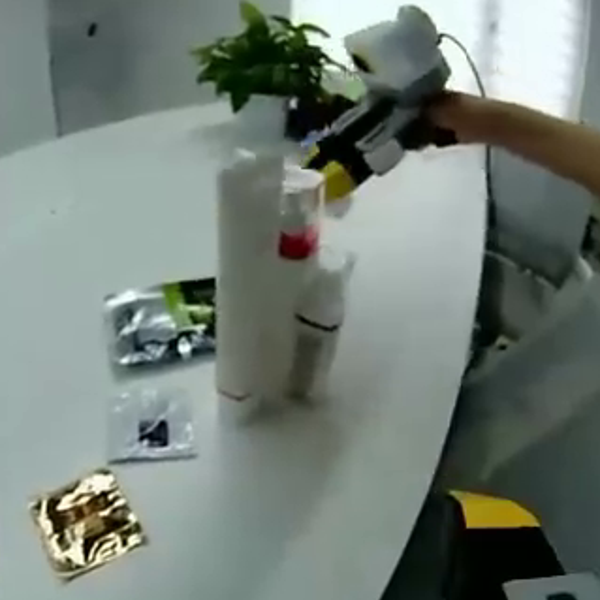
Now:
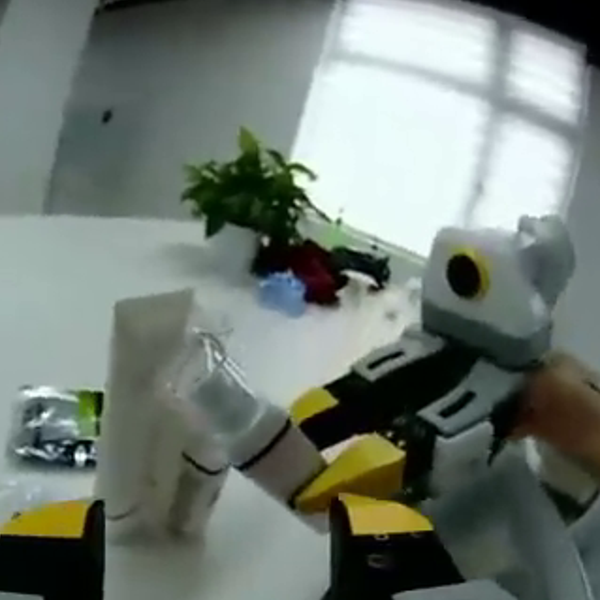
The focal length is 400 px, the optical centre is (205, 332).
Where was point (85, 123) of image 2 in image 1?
[72, 41]
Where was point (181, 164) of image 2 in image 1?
[187, 51]
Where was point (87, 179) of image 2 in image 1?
[90, 93]
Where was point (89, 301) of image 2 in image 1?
[140, 200]
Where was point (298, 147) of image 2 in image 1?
[296, 11]
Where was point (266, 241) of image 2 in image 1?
[294, 104]
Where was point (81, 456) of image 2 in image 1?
[185, 347]
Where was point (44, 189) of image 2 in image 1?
[53, 114]
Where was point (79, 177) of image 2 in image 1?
[82, 94]
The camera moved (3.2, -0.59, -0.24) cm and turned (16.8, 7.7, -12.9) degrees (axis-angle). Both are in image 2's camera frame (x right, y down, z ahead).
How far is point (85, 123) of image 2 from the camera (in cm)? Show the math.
Same point in image 1: (72, 41)
Lens distortion: too large to triangulate
Estimated depth ≈ 297.1 cm
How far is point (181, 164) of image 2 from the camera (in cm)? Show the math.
Same point in image 1: (187, 51)
Lens distortion: too large to triangulate
Estimated depth ≈ 262.0 cm
